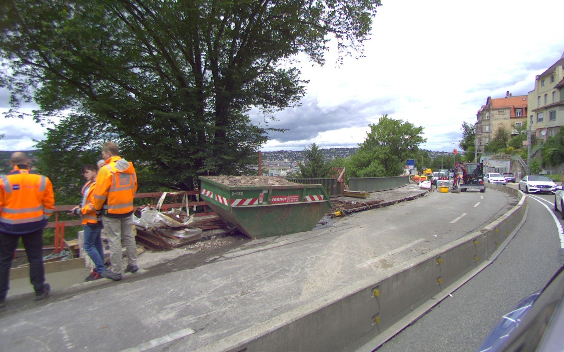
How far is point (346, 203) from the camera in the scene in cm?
1241

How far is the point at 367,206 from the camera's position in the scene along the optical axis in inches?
509

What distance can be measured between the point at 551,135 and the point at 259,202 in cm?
6807

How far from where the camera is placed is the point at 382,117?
41.4 meters

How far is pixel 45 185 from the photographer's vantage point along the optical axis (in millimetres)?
3713

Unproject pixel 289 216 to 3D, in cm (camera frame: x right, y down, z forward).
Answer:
(29, 109, 746)

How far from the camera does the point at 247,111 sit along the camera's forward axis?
15952 mm

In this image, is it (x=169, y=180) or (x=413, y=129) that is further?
(x=413, y=129)

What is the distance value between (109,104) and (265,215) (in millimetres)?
6306

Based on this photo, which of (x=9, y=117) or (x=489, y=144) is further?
(x=489, y=144)

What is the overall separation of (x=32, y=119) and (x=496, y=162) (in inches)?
3017

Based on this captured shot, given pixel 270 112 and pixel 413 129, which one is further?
pixel 413 129

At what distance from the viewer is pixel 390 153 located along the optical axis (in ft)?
122

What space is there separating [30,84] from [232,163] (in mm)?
7133

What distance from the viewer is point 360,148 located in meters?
41.1

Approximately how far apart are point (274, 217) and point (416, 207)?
28.8 feet

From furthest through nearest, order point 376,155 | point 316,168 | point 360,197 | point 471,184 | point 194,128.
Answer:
1. point 316,168
2. point 376,155
3. point 471,184
4. point 360,197
5. point 194,128

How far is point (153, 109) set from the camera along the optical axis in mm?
8751

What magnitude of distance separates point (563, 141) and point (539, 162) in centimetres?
578

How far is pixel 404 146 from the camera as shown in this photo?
37498 millimetres

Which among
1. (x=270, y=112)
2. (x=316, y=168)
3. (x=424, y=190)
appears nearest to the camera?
(x=270, y=112)

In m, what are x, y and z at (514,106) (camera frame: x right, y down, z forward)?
(64.10, -17.35, 79.06)

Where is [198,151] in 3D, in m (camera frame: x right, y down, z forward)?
(-3.23, -0.83, 11.79)
